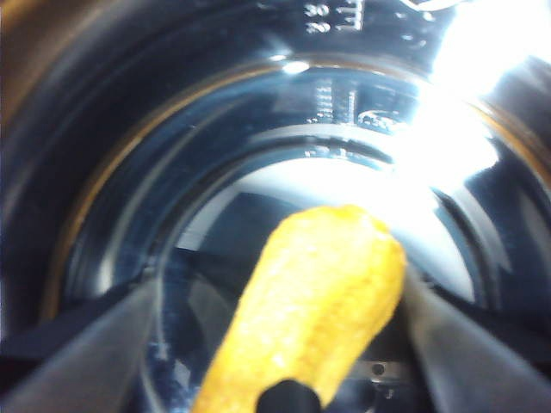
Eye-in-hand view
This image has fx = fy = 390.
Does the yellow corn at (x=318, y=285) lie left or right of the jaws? right
